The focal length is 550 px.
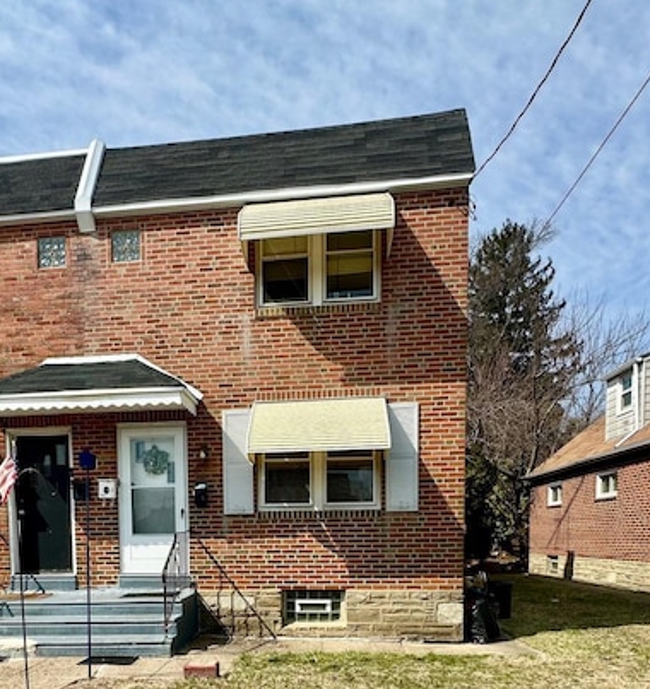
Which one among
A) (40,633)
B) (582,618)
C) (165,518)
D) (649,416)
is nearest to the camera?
(40,633)

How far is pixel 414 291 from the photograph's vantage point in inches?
326

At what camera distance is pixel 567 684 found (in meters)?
5.73

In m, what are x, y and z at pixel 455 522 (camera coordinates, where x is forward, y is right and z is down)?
(7.82, 1.82, 2.53)

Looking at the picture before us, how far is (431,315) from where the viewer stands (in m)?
8.22

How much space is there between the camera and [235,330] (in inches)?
325

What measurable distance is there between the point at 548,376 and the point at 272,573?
2216 cm

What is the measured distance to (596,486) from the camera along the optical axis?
15.3 meters

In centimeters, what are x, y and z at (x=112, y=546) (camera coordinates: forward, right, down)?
(766, -319, 302)

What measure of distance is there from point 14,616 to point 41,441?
8.40 ft

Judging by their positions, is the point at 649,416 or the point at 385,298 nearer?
the point at 385,298

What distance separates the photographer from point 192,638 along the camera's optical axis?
7.14 meters

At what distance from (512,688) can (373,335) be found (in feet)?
15.4

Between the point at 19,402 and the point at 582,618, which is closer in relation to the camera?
the point at 19,402

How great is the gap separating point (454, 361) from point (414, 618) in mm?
3663

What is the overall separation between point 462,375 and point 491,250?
85.5 feet

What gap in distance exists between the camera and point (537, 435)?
2387cm

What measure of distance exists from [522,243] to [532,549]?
1801 centimetres

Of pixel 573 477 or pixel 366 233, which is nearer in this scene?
pixel 366 233

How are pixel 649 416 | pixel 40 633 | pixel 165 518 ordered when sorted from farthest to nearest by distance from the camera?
1. pixel 649 416
2. pixel 165 518
3. pixel 40 633

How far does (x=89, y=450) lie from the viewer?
7.86 m

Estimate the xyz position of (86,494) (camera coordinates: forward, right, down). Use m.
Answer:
(7.76, -3.60, 2.26)

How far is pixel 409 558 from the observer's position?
7744mm
